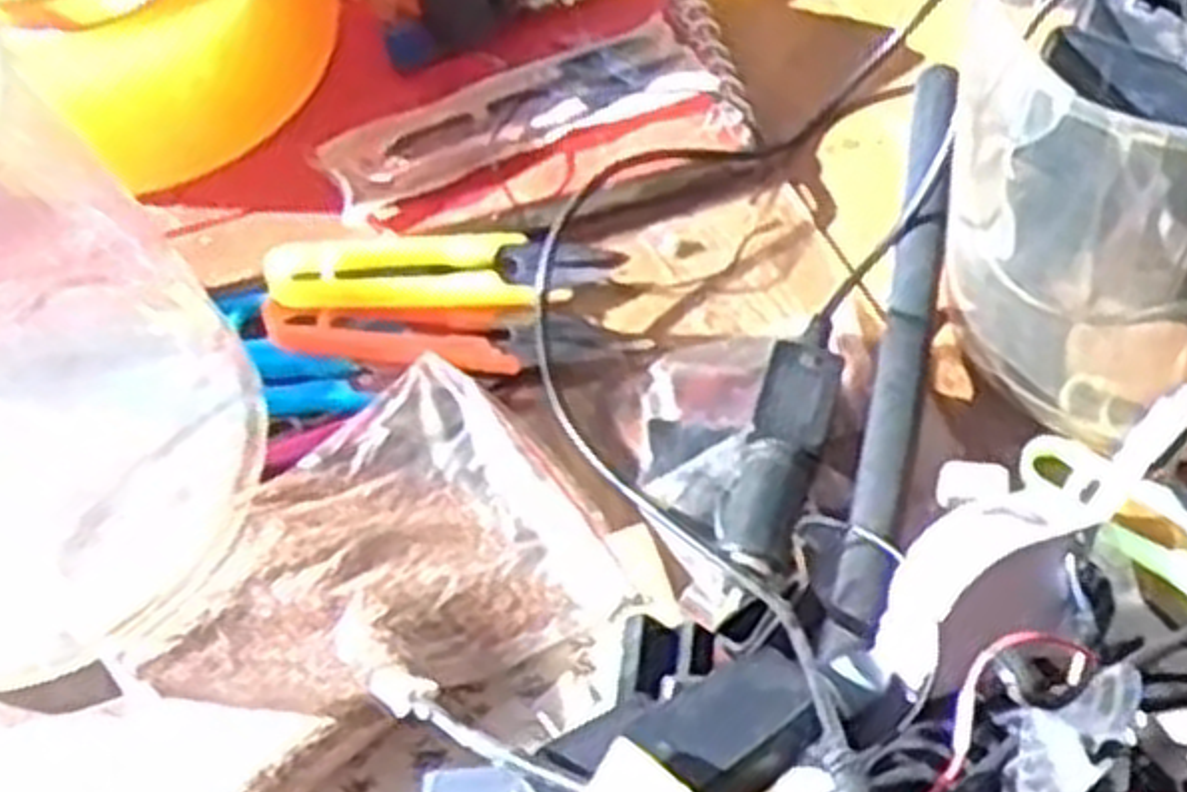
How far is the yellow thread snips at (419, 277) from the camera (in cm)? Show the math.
Endpoints: (263, 275), (614, 270)
Real span ≈ 10.1 cm
Span in the image = √((614 - 263)² + (275 - 270)²) = 351 px
Focal length ≈ 1470 px
Depth = focal length × real span / span in the image = 1470 × 10.1 / 351 = 42.3 cm
